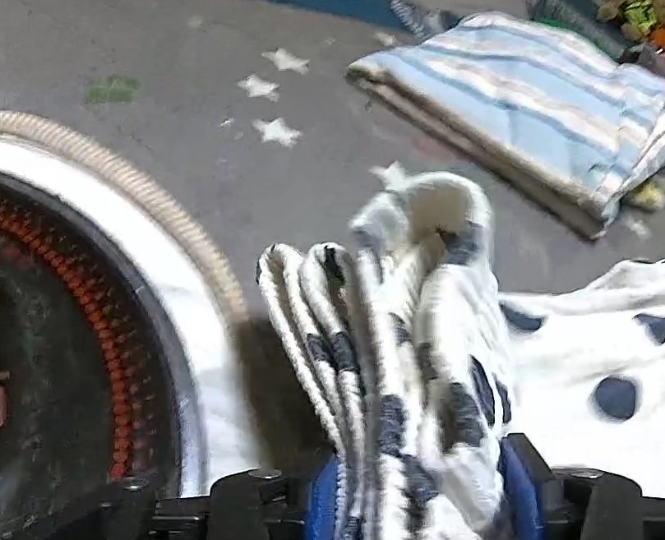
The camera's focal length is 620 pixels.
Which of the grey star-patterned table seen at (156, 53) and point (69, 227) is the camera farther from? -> The grey star-patterned table seen at (156, 53)
